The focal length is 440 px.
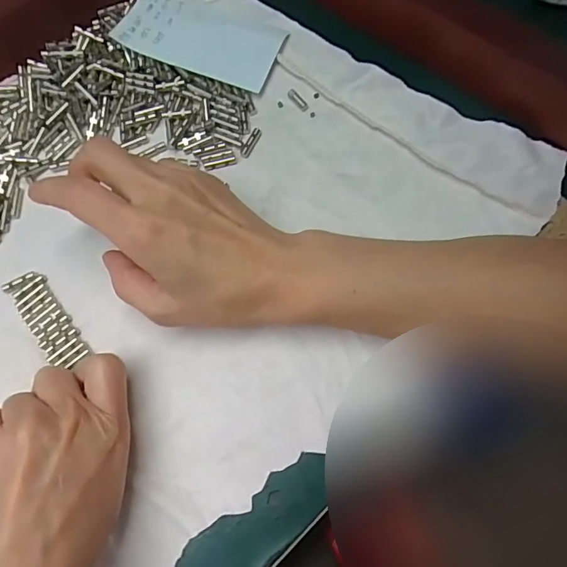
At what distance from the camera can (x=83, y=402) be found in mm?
204

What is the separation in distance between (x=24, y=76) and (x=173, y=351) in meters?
0.215

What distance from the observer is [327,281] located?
206 mm

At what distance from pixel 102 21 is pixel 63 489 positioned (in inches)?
11.59

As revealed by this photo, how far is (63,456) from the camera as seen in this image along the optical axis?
7.17 inches

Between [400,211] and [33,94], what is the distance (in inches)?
9.94

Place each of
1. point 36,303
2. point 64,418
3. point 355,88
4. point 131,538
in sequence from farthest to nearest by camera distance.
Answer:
1. point 355,88
2. point 36,303
3. point 131,538
4. point 64,418

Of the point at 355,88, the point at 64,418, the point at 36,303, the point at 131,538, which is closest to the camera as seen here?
the point at 64,418

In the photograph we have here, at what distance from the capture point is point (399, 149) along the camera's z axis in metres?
0.267

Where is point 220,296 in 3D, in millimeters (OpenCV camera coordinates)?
(-30, 6, 210)

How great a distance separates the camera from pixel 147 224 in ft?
0.638

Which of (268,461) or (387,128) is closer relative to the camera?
(268,461)

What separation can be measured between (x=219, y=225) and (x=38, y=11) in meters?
0.220

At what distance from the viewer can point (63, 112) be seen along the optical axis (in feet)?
0.946

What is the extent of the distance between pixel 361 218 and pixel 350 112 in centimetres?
7.0

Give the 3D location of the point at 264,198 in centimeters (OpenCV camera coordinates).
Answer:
(-1.2, -5.1, 26.5)

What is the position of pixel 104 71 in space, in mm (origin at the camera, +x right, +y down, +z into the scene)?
(-118, -139, 290)

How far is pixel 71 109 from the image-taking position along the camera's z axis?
0.289 metres

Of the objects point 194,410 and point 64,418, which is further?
point 194,410

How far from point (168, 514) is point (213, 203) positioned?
0.155 meters

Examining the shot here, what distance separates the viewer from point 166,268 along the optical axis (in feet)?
0.655

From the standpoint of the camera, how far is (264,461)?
22.4cm

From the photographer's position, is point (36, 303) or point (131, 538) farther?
point (36, 303)
